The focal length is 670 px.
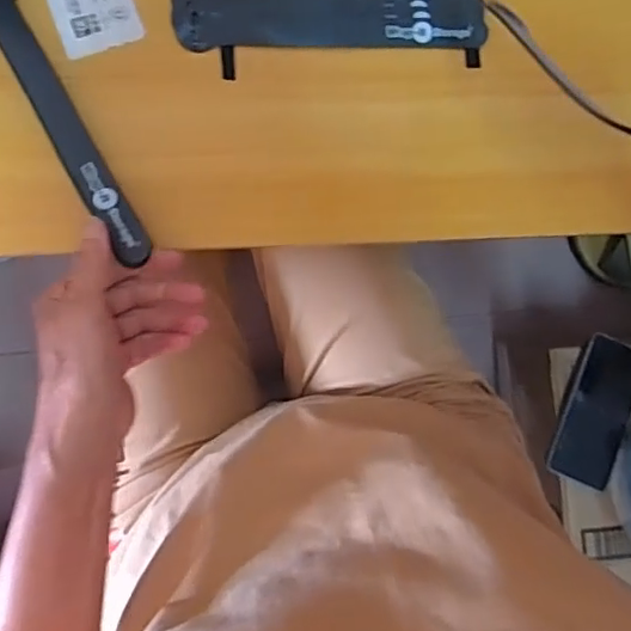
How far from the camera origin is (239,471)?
398 mm

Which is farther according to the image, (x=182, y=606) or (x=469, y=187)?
(x=469, y=187)

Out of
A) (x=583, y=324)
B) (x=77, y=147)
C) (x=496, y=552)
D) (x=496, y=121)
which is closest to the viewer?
(x=496, y=552)

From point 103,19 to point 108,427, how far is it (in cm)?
24.5

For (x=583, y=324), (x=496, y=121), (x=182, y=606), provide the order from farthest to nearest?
(x=583, y=324)
(x=496, y=121)
(x=182, y=606)

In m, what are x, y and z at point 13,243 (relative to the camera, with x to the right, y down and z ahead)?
(-0.179, -0.044, 0.396)

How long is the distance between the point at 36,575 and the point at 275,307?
0.865ft

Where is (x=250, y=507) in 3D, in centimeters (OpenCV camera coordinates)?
(-3.6, 10.3, 38.4)

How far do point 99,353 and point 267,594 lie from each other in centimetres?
13.7

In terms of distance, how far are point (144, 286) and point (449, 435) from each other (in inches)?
7.97

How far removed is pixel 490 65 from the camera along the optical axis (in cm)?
42.6

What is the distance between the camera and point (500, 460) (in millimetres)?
430

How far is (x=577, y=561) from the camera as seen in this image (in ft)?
1.00

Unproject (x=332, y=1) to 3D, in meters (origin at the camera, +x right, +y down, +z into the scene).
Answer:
(0.011, -0.200, 0.405)

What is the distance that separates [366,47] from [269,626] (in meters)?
0.33

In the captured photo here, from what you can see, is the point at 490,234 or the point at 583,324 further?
the point at 583,324

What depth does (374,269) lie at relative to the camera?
1.585 ft

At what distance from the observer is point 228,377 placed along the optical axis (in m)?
0.53

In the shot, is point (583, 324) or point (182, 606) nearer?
point (182, 606)

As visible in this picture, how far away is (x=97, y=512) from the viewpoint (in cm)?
35.3

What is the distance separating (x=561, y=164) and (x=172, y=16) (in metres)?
0.27

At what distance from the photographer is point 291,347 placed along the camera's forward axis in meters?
0.54

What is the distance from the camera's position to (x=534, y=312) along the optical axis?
1.02 m
